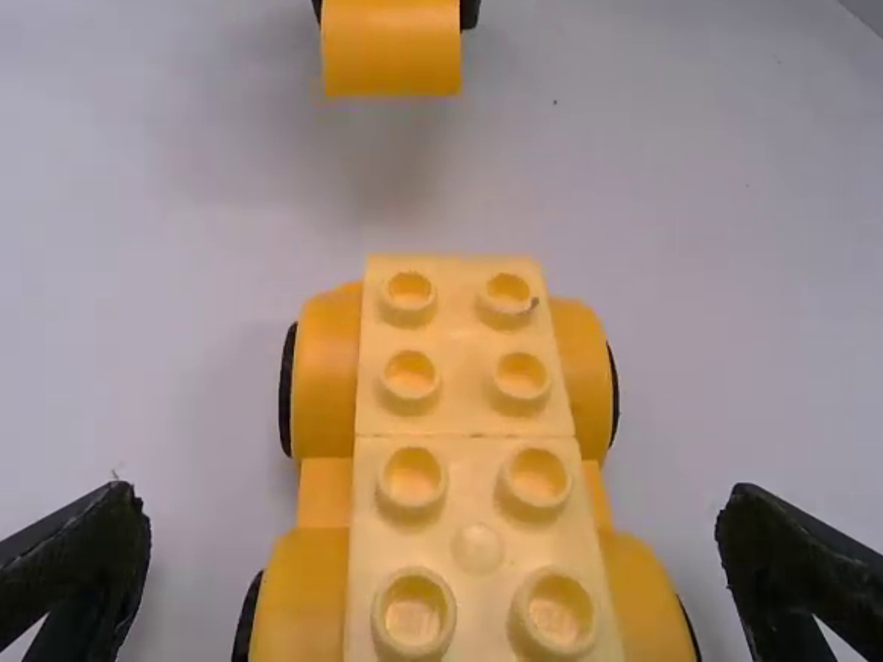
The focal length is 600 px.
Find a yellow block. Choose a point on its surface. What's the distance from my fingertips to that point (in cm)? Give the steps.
Where the fingertips would meet: at (427, 518), depth ≈ 9.5 cm
Yellow block: at (388, 19), depth ≈ 13.6 cm
Ahead = object depth − fingertip depth = 13.6 − 9.5 = 4.1 cm
Right of the fingertips ≈ -0.9 cm
Down from the fingertips ≈ -10.0 cm
Straight-line distance = √(ahead² + right² + down²) = √(4.1² + (-0.9)² + (-10.0)²) = 10.8 cm
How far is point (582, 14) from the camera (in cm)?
28.6
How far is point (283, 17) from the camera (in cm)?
26.3
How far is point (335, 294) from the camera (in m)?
0.11
